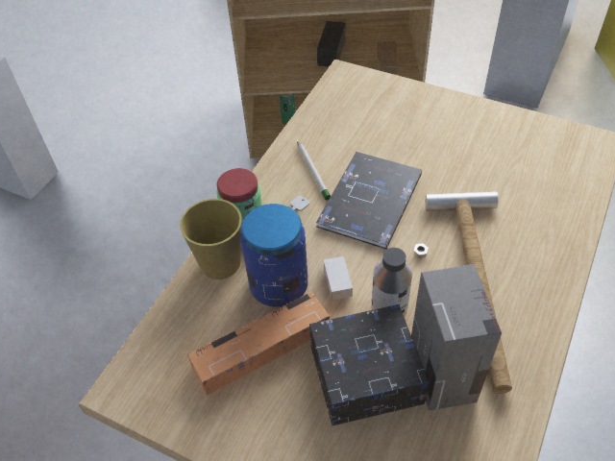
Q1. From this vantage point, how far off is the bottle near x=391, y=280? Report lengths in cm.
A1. It's roughly 87.1cm from the lens.

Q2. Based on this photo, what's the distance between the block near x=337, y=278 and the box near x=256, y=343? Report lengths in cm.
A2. Approximately 16.0cm.

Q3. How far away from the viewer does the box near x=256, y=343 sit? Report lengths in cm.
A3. Depth: 88.4cm.

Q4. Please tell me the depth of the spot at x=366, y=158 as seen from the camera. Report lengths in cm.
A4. I'd estimate 113.1cm.

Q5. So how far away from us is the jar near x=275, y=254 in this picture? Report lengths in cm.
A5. Maybe 86.5cm.

